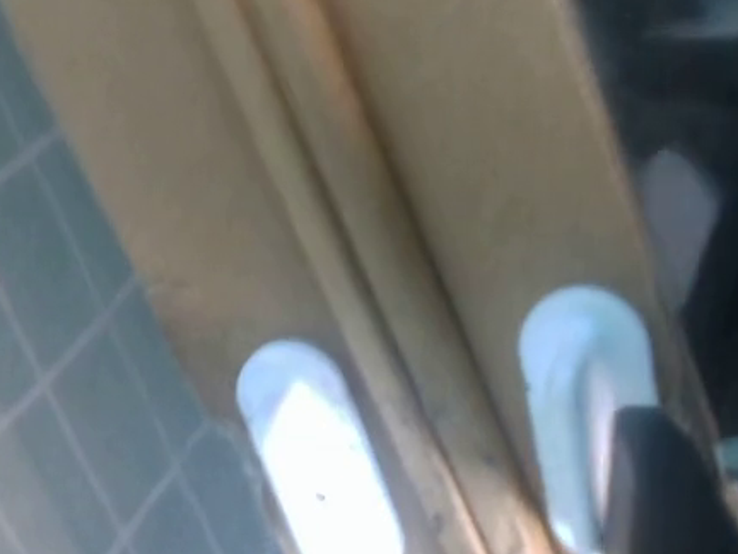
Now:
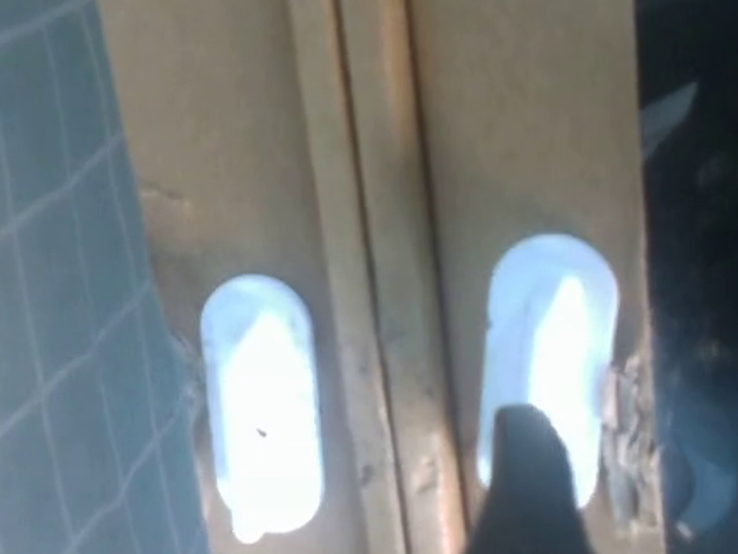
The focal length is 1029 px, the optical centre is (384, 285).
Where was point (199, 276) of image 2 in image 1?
[224, 356]
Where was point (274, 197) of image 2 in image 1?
[271, 264]
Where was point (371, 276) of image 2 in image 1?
[384, 319]
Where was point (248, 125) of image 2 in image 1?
[228, 202]
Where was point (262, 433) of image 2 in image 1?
[321, 497]
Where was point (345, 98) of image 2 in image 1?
[309, 152]
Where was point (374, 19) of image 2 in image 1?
[314, 69]
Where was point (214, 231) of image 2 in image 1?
[226, 311]
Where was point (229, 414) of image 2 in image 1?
[286, 485]
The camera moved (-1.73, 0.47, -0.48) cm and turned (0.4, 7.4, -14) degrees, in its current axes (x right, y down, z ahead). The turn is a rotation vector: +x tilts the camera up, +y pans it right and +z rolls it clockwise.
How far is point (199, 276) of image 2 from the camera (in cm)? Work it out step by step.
In image 1: (224, 356)
Lens distortion: small
With the camera's turn undone = (224, 356) rotated by (-0.4, -7.4, 14) degrees = (72, 307)
Parallax in x = 72 − 199 = -127 px
Pixels from centre = 72 − 384 = -312 px
Depth = (focal length × move right − pixels from centre × move ahead) ÷ parallax = (1029 × (-1.73) − (-312) × (-0.48)) ÷ (-127) = (-1780.17 − 149.76) ÷ (-127) = -1929.93 ÷ (-127) = 15.2 cm
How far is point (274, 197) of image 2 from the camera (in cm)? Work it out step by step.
In image 1: (271, 264)
Lens distortion: small
With the camera's turn undone = (271, 264) rotated by (-0.4, -7.4, 14) degrees = (143, 227)
Parallax in x = 143 − 274 = -131 px
Pixels from centre = 143 − 384 = -241 px
Depth = (focal length × move right − pixels from centre × move ahead) ÷ parallax = (1029 × (-1.73) − (-241) × (-0.48)) ÷ (-131) = (-1780.17 − 115.68) ÷ (-131) = -1895.85 ÷ (-131) = 14.5 cm
